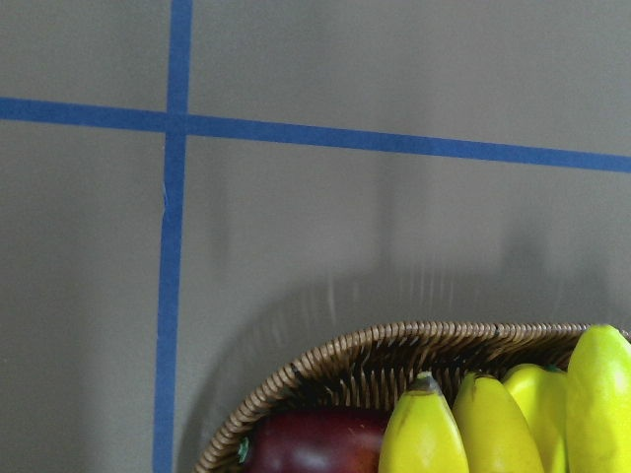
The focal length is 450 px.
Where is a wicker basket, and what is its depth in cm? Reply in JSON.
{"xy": [360, 370], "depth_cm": 24.6}
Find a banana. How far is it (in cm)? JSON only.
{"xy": [421, 438], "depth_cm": 18.5}
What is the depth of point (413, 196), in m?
0.259
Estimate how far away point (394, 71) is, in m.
0.250
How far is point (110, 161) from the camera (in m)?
0.223
